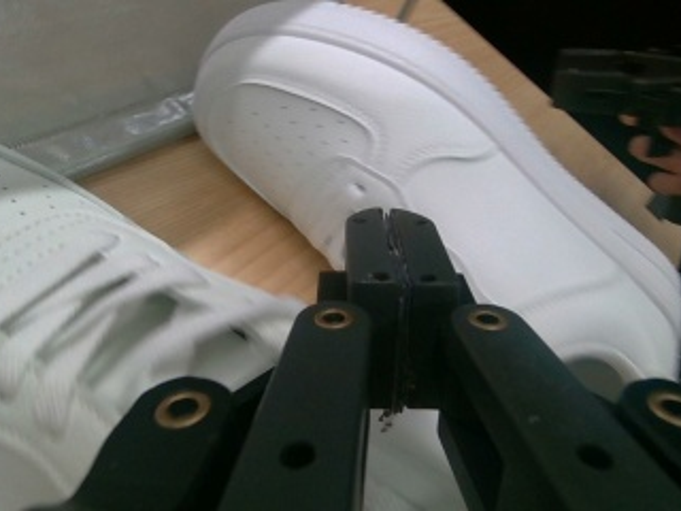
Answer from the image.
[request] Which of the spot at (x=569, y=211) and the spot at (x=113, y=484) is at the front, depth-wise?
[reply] spot at (x=113, y=484)
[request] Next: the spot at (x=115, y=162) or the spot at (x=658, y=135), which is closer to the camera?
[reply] spot at (x=115, y=162)
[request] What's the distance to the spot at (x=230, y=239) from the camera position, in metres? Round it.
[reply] 0.24
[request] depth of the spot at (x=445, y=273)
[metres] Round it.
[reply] 0.09
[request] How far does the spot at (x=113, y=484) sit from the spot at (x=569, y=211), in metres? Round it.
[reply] 0.20
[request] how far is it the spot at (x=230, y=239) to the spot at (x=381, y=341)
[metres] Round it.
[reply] 0.17
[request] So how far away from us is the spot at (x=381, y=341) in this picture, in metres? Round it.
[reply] 0.09
